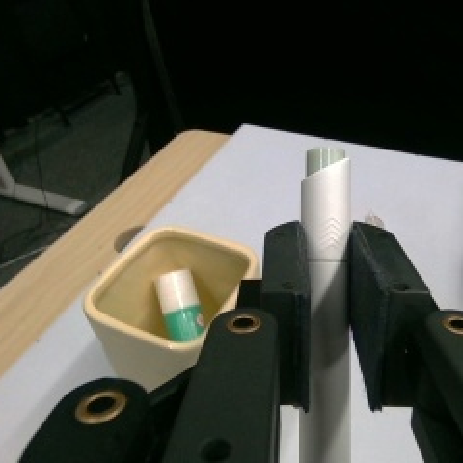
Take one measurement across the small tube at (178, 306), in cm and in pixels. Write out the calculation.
Physical size ≈ 2.4 cm
Edge pixels: (163, 310), (199, 301)
Size in the image = sqrt((199 - 163)^2 + (310 - 301)^2) = 37 px
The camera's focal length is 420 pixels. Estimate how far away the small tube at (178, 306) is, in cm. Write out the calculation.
Distance = focal length * physical size / size in the image = 420 * 2.4 / 37 = 27.2 cm
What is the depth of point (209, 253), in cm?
27.3
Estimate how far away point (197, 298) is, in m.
0.29
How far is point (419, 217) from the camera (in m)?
0.46
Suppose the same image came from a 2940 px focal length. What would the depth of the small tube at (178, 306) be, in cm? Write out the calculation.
Distance = focal length * physical size / size in the image = 2940 * 2.4 / 37 = 190.7 cm
